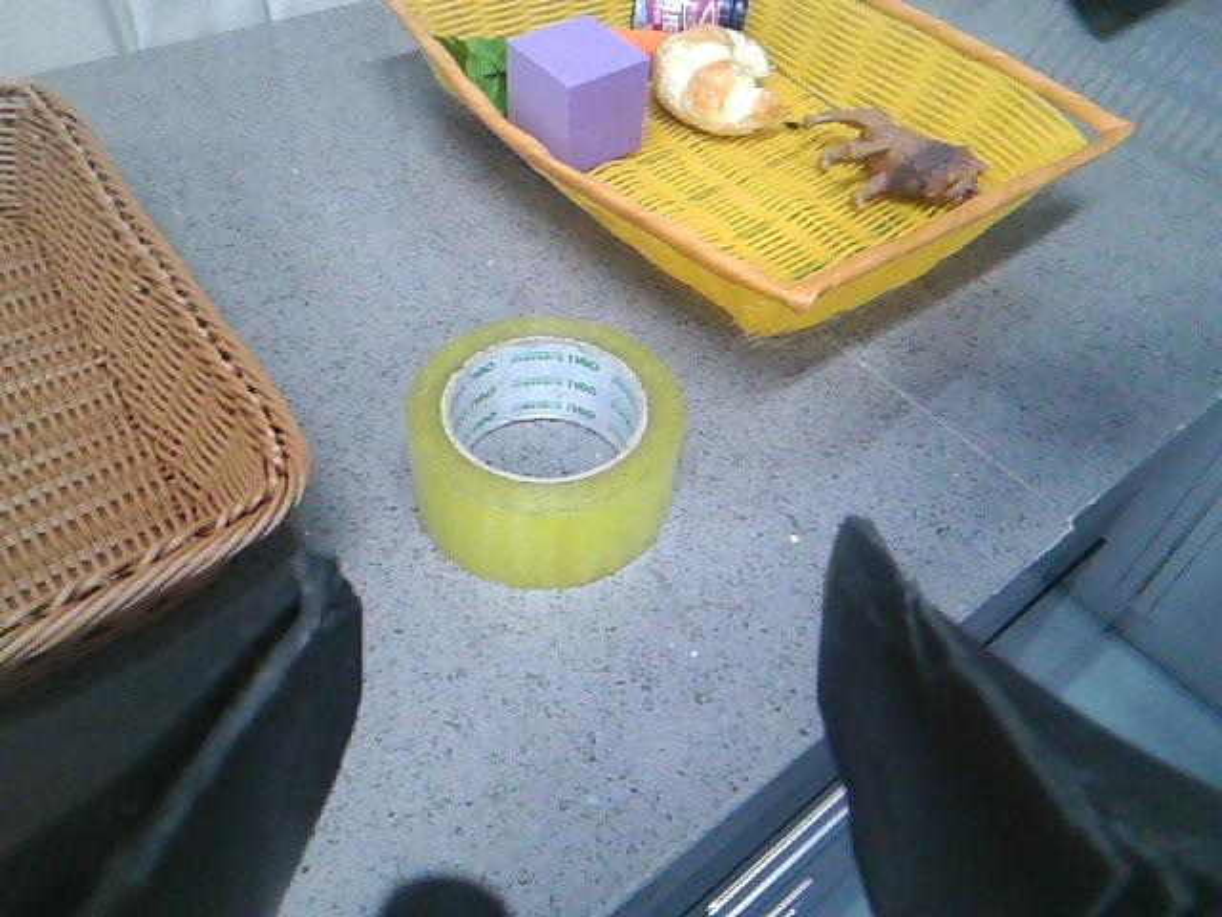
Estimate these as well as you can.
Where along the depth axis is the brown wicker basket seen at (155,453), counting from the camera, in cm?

38.3 centimetres.

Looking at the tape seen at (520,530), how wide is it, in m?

0.101 metres.

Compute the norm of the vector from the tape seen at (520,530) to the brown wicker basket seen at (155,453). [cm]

16.0 centimetres.

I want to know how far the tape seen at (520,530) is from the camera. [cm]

34.2 centimetres.

